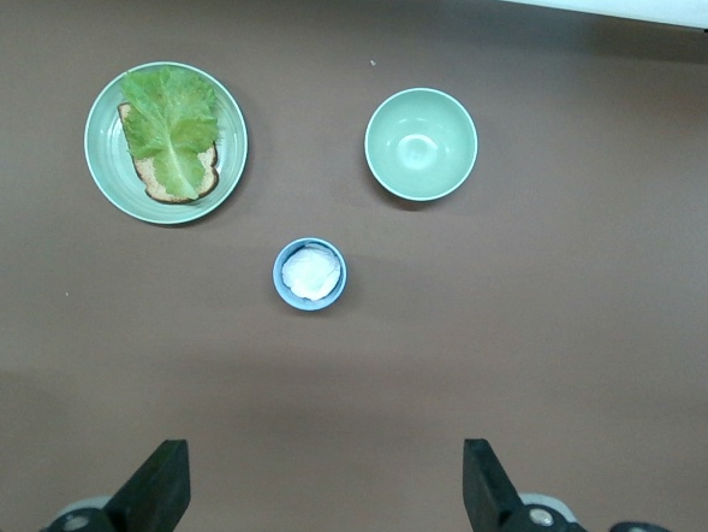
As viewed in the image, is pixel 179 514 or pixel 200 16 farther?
pixel 200 16

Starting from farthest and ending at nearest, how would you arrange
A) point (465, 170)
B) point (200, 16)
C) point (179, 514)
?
point (200, 16) > point (465, 170) > point (179, 514)

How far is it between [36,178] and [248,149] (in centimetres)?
27.4

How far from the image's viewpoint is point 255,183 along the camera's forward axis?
60.8cm

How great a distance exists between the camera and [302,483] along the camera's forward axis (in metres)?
0.61

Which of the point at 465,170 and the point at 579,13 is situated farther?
the point at 579,13

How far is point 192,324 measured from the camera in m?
0.61

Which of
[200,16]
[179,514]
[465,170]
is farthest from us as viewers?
[200,16]

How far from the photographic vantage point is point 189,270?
60.6 cm

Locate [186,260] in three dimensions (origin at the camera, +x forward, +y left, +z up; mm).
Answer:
(606, 217, 7)

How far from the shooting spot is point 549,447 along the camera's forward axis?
621 millimetres

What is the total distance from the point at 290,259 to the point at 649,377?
1.670 ft

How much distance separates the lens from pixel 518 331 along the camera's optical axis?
0.62 m

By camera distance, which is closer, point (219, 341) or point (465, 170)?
point (465, 170)

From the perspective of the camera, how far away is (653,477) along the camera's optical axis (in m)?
0.63

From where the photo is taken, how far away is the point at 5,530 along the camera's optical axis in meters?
0.60

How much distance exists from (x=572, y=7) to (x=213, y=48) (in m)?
0.47

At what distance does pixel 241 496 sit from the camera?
610 millimetres

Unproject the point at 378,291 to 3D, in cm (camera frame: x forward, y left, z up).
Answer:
(61.4, -3.2, -3.4)

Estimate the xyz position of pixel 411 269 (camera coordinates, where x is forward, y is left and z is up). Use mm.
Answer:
(614, -76, -4)

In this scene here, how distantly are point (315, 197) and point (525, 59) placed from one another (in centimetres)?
33.3

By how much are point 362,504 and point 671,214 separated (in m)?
0.57

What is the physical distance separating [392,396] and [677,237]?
44.1 centimetres
